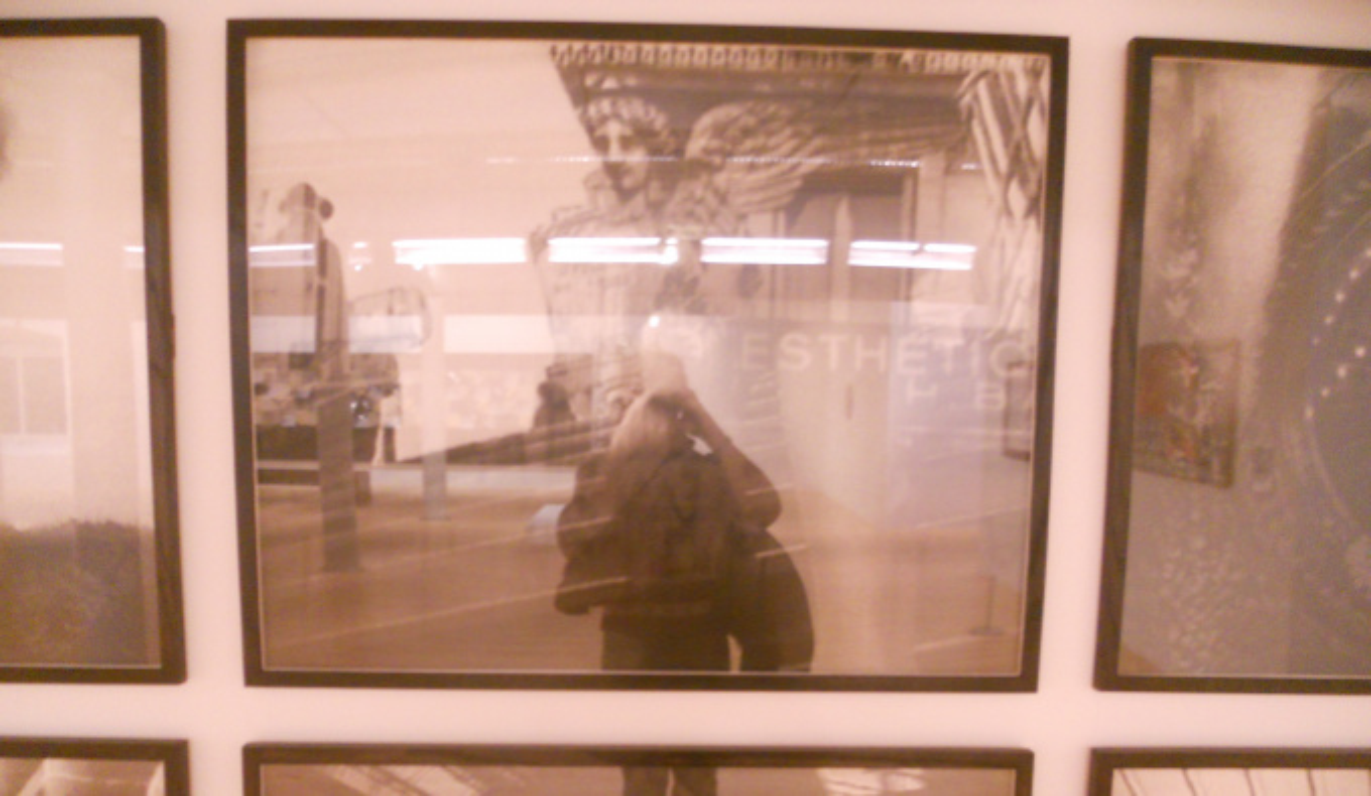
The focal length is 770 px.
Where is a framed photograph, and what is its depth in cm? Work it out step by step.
Location: (640, 353)
Endpoints: (234, 341), (1051, 365)
Size in the image = √((1051 − 234)² + (365 − 341)²) = 817 px
Real size ≈ 61.0 cm
Distance = focal length × real size ÷ size in the image = 770 × 61.0 ÷ 817 = 57.5 cm
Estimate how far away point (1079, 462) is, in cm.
60.4
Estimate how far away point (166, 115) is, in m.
0.57
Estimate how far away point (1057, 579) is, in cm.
61.0
